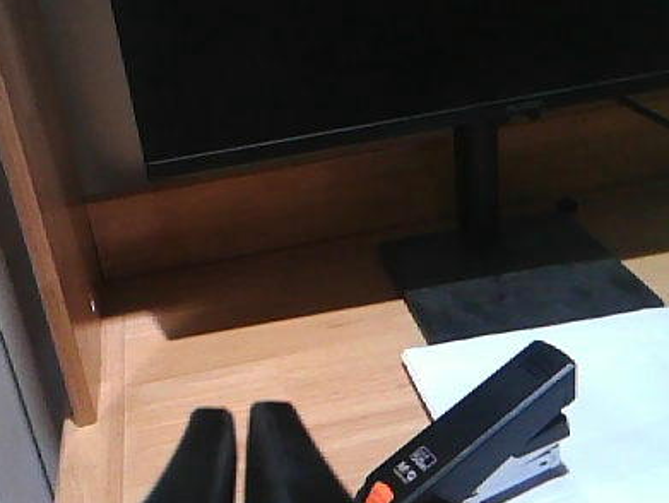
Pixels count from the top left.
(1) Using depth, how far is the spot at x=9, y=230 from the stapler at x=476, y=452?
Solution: 43.3 cm
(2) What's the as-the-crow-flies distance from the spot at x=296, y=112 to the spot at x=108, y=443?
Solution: 26.1 cm
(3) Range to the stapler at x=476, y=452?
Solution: 44.7 cm
